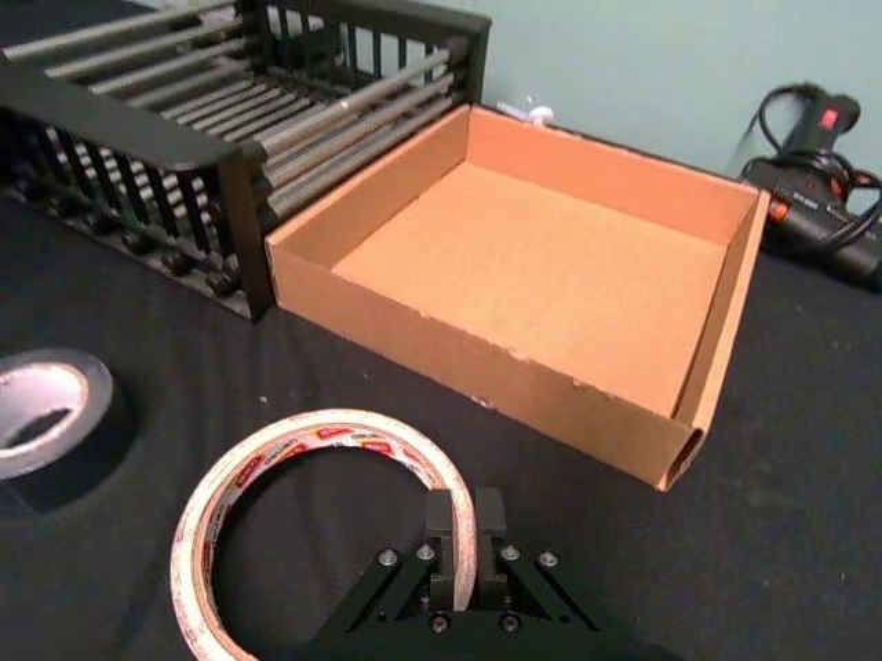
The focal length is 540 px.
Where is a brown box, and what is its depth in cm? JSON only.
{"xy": [558, 274], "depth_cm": 30.6}
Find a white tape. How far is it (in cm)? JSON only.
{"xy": [335, 427], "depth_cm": 20.1}
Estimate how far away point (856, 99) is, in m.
0.35
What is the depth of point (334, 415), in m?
0.20
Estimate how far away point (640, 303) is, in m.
0.29
